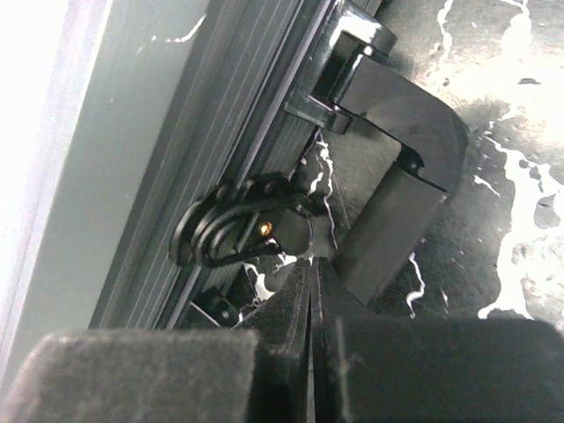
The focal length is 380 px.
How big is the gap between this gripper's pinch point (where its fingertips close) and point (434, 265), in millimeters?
52

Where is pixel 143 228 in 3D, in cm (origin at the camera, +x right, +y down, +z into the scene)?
(-3.5, 0.4, 10.0)

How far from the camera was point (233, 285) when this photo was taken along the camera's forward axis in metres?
0.200

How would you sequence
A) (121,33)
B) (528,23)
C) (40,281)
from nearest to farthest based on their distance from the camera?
(121,33) < (40,281) < (528,23)

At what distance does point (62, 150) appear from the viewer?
8.2 centimetres

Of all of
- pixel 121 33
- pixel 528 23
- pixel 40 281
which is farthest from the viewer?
pixel 528 23

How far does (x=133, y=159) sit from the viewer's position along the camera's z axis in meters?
0.086

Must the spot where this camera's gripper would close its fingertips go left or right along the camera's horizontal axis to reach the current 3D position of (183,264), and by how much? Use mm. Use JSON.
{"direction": "left", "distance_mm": 43}

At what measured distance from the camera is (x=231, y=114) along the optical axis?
10.0cm

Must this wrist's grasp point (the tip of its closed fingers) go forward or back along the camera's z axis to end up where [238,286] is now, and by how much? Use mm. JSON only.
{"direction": "forward", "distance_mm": 51}

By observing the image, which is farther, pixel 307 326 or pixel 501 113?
pixel 501 113

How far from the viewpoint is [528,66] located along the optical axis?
12.6cm

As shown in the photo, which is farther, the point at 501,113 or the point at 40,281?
the point at 501,113

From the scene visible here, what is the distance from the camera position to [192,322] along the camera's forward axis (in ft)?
0.521

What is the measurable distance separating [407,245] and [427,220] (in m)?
0.012

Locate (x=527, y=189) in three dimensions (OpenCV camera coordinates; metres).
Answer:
(0.091, -0.008, 0.133)

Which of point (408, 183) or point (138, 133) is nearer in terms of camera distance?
point (138, 133)

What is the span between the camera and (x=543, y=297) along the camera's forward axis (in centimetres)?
13.7

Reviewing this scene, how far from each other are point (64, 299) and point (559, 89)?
165mm

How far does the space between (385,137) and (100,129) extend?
0.107m

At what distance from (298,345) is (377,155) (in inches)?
4.26

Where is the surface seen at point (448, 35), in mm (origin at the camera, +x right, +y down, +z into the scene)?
(62, -65, 135)

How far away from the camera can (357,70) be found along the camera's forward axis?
0.113 metres

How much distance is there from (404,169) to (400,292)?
6.0cm

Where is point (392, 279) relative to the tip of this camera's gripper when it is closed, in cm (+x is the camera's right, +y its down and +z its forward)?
(3.3, 0.7, 0.2)

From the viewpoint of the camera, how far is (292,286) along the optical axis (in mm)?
108

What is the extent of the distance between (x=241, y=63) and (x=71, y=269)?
0.064m
